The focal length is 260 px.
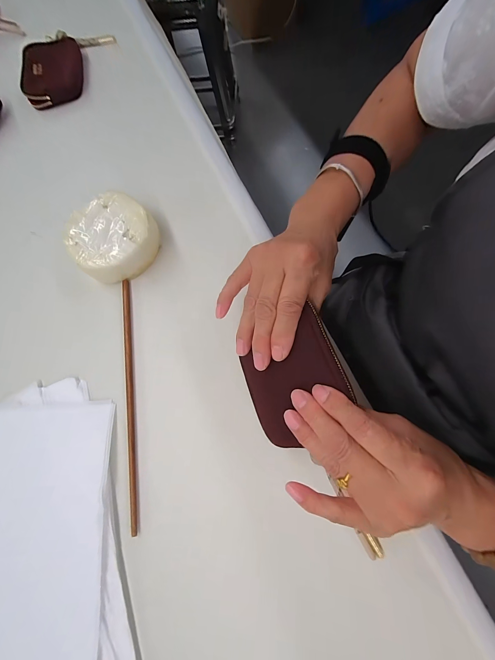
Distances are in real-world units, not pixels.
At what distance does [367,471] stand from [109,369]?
0.251 meters

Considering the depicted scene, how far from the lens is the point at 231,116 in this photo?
1.320m

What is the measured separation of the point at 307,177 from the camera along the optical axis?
4.568 feet

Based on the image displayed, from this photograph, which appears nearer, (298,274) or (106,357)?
(298,274)

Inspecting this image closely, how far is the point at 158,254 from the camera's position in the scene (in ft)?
1.020

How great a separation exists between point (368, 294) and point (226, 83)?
1.605 meters

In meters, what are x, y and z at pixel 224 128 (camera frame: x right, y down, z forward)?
(-0.110, -0.980, 1.284)

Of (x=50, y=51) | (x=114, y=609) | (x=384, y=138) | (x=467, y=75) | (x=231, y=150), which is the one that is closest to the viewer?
(x=467, y=75)

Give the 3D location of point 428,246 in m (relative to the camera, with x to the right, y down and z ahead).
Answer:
(0.142, -0.065, 0.206)

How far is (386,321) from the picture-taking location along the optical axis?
304mm

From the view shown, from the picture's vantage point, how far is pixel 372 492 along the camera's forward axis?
15.7cm

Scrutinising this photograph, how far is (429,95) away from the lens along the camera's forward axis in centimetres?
21.1

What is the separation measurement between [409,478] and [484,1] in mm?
295

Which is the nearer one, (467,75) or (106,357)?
(467,75)

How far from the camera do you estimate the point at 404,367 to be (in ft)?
0.913

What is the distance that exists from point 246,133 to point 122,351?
1469 mm

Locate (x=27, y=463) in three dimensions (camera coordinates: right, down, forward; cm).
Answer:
(-51.7, 31.5, 62.1)

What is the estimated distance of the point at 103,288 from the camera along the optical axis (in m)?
0.301

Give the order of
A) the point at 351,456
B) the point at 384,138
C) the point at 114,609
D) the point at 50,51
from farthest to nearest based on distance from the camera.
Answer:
1. the point at 50,51
2. the point at 384,138
3. the point at 114,609
4. the point at 351,456

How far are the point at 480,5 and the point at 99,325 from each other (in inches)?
15.44

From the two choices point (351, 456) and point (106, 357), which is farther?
point (106, 357)

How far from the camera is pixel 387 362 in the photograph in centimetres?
29.0

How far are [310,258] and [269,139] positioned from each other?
1.462m
